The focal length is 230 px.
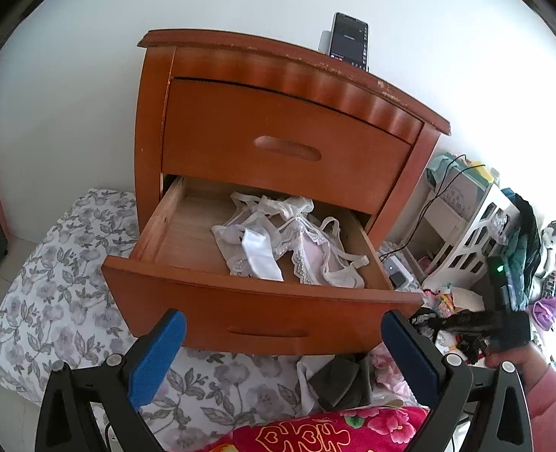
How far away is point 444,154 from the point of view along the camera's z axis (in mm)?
683

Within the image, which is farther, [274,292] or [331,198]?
[331,198]

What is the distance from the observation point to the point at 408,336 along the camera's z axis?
78 mm

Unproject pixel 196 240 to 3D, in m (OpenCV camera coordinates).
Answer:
(-0.136, 0.022, 0.366)

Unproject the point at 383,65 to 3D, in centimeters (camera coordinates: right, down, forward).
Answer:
(32.0, -50.8, 52.8)

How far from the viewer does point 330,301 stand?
219mm

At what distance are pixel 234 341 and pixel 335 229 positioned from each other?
0.923 ft

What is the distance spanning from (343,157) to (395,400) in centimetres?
43.4

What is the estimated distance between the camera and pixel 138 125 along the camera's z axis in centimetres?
26.7

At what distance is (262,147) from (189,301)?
0.228 metres

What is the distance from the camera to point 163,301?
202 millimetres

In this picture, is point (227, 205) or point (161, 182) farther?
point (227, 205)

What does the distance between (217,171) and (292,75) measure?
0.176 m

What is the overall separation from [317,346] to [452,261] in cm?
69.8

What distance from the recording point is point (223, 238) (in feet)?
1.180

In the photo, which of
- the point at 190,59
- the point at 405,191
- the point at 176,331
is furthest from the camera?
the point at 405,191

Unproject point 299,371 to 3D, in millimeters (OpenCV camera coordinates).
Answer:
(37, 250, 339)

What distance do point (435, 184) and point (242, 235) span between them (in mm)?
749

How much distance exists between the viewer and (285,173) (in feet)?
1.125

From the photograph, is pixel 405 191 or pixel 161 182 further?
pixel 405 191

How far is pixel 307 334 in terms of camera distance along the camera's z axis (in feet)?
0.848

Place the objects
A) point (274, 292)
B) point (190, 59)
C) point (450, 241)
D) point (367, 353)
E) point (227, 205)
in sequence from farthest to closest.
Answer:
point (450, 241)
point (227, 205)
point (367, 353)
point (190, 59)
point (274, 292)

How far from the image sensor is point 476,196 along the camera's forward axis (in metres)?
0.538
